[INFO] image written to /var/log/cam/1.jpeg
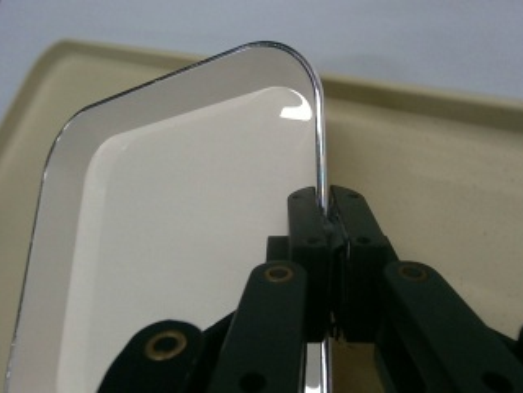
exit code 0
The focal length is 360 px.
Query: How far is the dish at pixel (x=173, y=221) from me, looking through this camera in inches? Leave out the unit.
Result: 6.6
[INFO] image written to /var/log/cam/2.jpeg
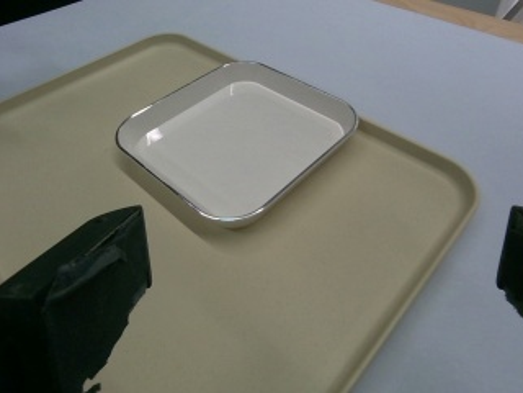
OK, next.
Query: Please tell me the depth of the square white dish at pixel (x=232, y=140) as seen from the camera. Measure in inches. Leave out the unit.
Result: 11.6
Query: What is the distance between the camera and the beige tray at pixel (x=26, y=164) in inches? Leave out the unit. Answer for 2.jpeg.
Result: 11.9
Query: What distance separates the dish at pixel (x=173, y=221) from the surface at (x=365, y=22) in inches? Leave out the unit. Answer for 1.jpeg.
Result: 4.8
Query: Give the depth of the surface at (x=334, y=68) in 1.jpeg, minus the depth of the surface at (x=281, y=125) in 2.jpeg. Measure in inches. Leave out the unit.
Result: -5.9
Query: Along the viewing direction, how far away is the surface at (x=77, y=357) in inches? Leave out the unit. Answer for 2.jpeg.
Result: 2.5
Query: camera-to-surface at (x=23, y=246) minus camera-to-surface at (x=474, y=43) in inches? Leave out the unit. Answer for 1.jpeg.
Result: 4.5
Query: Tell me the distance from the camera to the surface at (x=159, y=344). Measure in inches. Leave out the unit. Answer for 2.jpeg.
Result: 7.7
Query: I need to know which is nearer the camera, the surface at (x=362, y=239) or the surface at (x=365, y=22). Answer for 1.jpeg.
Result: surface at (x=362, y=239)
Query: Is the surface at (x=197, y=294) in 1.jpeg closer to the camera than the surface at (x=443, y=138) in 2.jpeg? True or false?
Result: True
